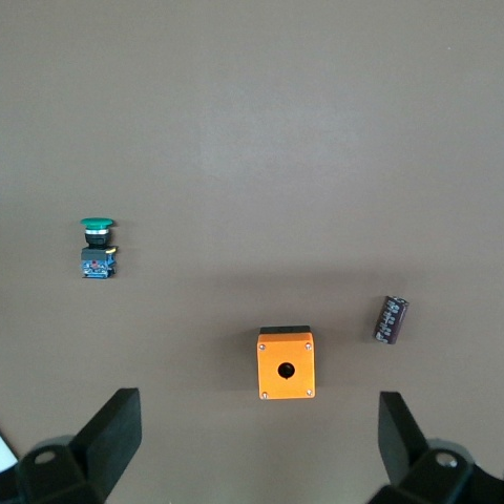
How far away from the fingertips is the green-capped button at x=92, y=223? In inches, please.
17 in.

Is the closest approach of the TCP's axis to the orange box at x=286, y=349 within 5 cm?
No.

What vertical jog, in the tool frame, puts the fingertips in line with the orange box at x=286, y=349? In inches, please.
Down by 4 in.

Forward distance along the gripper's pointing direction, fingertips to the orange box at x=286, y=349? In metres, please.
0.34 m.

